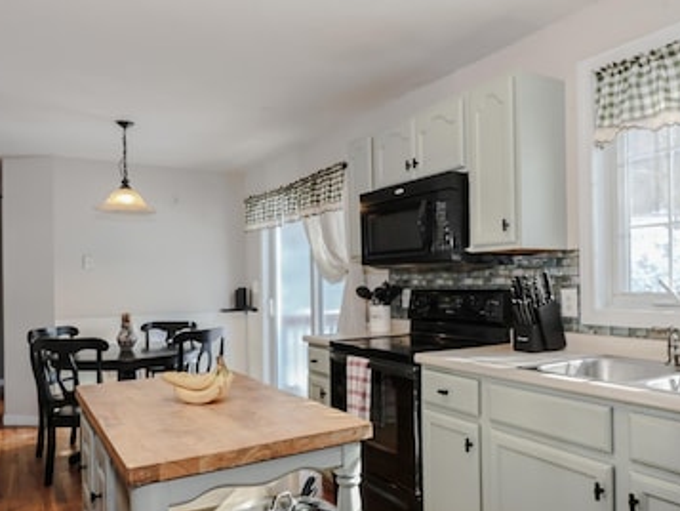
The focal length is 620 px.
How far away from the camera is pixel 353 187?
3.76 m

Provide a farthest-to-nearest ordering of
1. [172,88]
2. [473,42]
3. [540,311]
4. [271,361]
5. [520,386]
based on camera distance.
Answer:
[271,361], [172,88], [473,42], [540,311], [520,386]

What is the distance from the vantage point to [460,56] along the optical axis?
10.3 feet

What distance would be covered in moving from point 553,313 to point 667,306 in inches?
17.5

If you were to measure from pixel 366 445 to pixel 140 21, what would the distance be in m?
2.12

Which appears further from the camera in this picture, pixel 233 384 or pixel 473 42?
pixel 473 42

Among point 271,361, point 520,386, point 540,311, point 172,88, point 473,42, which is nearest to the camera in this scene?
point 520,386

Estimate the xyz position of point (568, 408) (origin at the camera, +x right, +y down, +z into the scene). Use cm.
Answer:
(71, 48, 186)

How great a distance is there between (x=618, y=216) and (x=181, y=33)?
2069mm

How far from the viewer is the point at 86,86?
3751 millimetres

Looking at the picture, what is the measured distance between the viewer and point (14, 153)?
18.1ft

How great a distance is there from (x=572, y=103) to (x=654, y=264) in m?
0.77

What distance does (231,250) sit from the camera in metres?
6.44

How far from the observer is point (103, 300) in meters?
5.85

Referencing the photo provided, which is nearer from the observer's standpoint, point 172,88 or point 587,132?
point 587,132

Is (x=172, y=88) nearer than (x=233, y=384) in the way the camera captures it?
No

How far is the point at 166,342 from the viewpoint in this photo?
491 centimetres

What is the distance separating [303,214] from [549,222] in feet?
8.22

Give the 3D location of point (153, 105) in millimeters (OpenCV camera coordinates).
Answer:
(-1142, -919, 4117)

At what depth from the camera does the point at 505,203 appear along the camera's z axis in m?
2.57

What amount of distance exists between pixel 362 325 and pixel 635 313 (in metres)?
2.02

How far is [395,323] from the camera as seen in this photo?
3723 millimetres

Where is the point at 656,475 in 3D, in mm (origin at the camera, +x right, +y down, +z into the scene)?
(865, 600, 1591)
